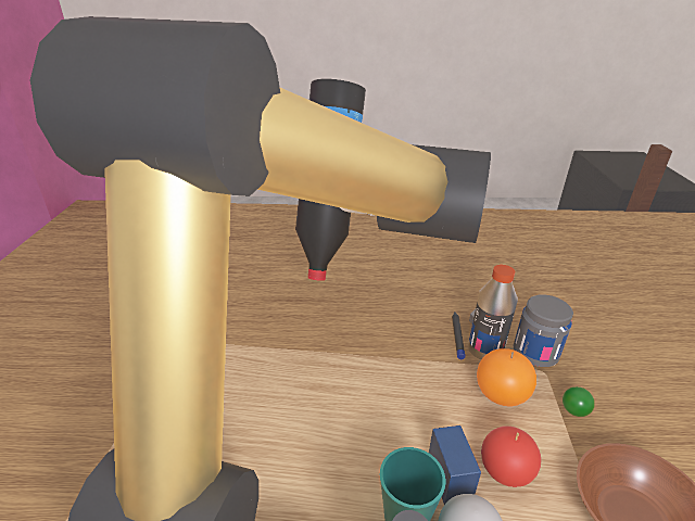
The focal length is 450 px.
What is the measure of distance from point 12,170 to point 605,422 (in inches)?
49.81

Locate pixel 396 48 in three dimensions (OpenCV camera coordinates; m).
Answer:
(0.277, -1.188, 2.535)

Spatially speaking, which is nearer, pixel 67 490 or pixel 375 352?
pixel 67 490

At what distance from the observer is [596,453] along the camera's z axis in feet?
1.768

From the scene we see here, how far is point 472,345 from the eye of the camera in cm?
71.9

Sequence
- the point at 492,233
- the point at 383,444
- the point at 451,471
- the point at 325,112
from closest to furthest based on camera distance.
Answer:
1. the point at 325,112
2. the point at 451,471
3. the point at 383,444
4. the point at 492,233

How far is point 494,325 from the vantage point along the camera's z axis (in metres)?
0.675

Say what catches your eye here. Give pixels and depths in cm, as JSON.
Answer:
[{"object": "jar", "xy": [543, 330], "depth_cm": 66.3}, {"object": "cup", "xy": [411, 482], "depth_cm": 50.5}, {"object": "box", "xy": [455, 461], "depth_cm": 50.2}, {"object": "marker", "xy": [458, 337], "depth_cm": 74.3}]

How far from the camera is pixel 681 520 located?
49.5 centimetres

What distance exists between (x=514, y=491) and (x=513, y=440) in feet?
0.219

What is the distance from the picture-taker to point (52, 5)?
1086 mm

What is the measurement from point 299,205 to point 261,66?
0.421 metres

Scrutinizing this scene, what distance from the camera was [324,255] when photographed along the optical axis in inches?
28.73

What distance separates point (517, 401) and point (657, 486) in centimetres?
17.2

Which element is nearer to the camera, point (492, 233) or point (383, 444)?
point (383, 444)

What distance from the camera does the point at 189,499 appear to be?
357mm

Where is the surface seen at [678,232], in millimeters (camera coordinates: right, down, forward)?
(793, -66, 1086)

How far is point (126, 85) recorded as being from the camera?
26.0cm
